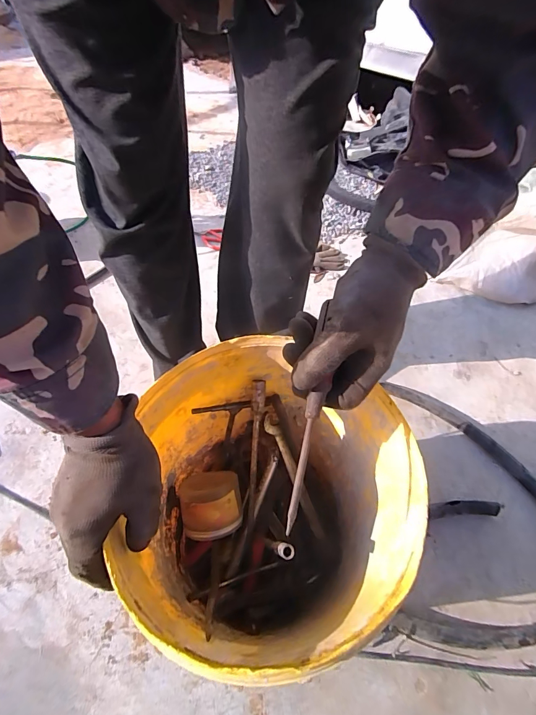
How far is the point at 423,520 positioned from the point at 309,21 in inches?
19.01

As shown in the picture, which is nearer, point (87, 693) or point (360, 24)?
point (360, 24)

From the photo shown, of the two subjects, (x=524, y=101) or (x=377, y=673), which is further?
(x=377, y=673)

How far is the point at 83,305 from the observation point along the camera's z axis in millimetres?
261

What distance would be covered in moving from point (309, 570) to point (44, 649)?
41.4 cm

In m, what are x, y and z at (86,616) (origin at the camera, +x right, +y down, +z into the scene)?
(-0.282, 0.402, 0.555)

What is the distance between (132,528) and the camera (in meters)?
0.31

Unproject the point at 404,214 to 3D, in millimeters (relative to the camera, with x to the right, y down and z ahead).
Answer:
(105, -110, 275)

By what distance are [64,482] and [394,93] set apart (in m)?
1.90

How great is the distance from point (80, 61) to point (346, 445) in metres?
0.55

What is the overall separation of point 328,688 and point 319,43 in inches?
31.71

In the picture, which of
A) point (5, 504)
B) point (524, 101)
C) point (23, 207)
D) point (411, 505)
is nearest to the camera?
point (23, 207)

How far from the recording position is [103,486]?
0.28 m

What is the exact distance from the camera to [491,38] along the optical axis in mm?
218

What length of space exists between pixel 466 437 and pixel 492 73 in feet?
2.28

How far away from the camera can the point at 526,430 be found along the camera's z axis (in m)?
0.79

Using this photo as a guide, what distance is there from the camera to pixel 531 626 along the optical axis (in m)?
0.54

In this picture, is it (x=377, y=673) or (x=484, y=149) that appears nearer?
(x=484, y=149)

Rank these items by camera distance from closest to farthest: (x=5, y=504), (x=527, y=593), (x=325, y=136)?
(x=325, y=136)
(x=527, y=593)
(x=5, y=504)

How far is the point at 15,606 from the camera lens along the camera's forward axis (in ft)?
1.86

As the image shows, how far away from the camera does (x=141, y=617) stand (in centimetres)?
26.9

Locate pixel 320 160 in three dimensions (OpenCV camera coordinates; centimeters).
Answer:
(6.3, -23.5, 42.7)

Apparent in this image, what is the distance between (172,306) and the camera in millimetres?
622
